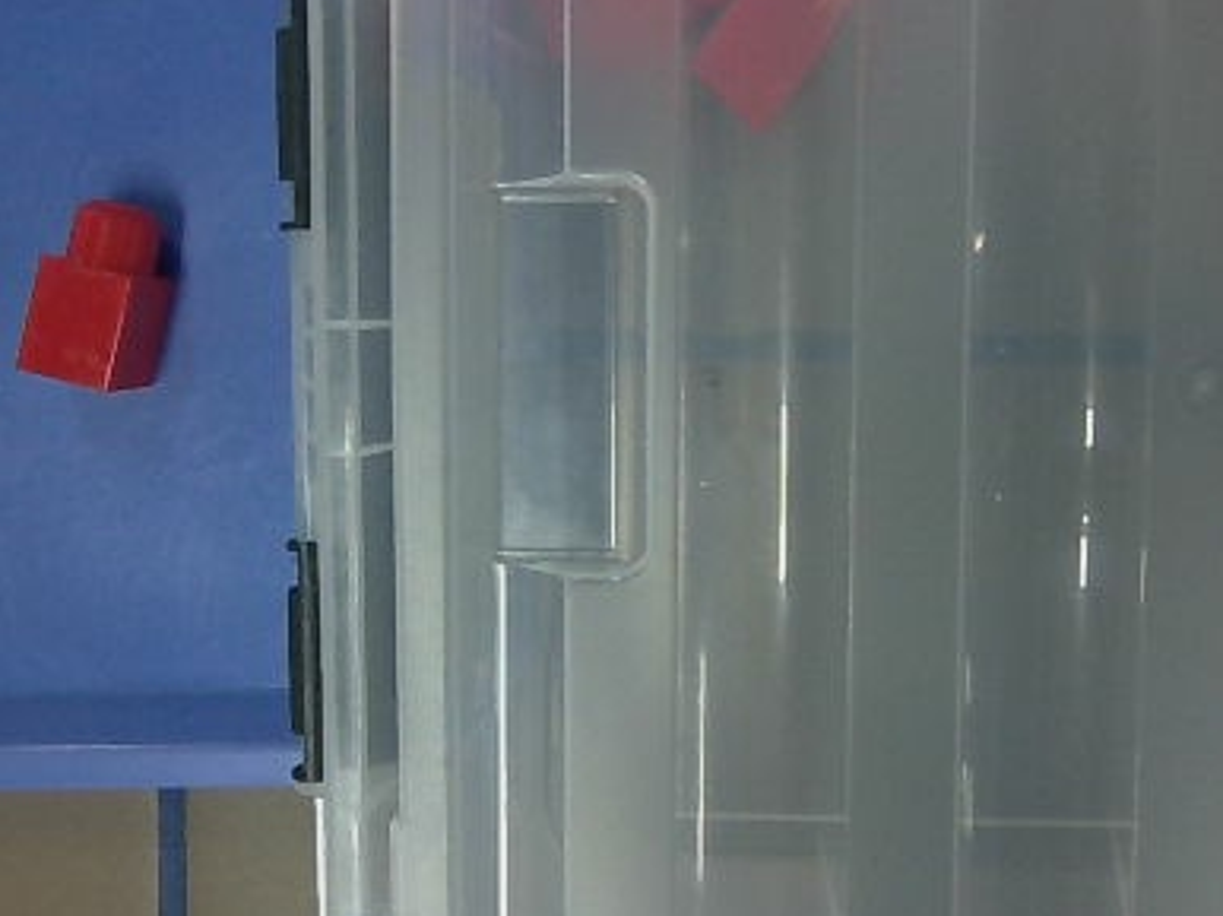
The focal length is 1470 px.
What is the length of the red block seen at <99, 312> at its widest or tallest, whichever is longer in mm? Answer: 58 mm
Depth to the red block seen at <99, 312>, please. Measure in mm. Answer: 456 mm
